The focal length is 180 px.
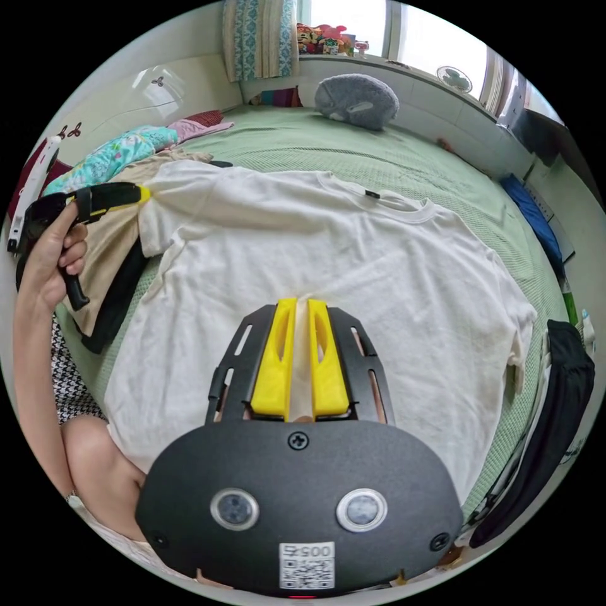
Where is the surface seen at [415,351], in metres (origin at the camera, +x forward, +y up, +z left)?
(0.140, -0.043, -0.102)

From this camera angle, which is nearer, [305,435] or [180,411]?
[305,435]

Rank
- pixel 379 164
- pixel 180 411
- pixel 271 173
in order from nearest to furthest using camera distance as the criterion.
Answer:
1. pixel 180 411
2. pixel 271 173
3. pixel 379 164

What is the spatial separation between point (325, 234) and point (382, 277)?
0.264 feet

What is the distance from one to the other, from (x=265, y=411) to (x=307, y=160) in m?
0.401

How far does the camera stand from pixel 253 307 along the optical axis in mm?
165

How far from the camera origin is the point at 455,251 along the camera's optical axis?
0.187 m

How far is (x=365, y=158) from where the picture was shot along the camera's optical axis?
313 mm

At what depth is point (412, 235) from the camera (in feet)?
0.618

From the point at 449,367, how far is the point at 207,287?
260mm

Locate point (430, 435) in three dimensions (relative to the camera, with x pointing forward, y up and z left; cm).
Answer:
(10.8, -11.9, -11.5)

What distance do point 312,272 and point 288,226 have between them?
70mm

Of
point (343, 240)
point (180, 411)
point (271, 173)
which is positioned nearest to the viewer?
point (180, 411)

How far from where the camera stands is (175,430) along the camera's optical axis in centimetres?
11.8

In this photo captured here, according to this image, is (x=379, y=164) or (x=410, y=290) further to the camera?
(x=379, y=164)

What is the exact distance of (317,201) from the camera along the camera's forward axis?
0.207 m

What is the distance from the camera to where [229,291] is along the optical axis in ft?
0.559

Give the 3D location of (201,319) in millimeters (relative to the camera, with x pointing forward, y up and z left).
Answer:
(160, -14, 106)

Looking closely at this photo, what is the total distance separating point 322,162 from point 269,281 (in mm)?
291

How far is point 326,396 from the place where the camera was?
0.205ft

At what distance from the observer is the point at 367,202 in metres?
0.206

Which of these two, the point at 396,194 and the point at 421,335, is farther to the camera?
the point at 396,194

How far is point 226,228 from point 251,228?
0.116ft
